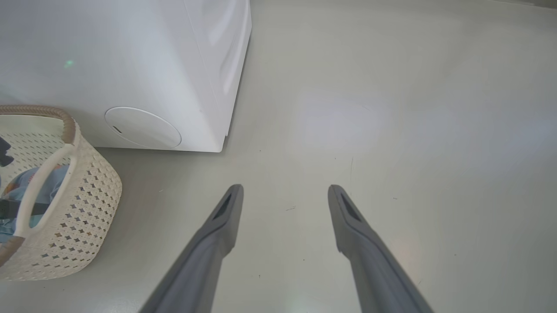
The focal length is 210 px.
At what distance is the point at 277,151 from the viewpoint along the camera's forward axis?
1.060 feet

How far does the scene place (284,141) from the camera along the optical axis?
0.333 metres

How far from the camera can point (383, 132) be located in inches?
13.27

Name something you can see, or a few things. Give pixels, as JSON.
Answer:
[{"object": "white washing machine", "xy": [130, 65]}]

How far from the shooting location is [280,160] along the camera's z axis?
0.317m

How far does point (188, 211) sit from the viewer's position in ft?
0.947
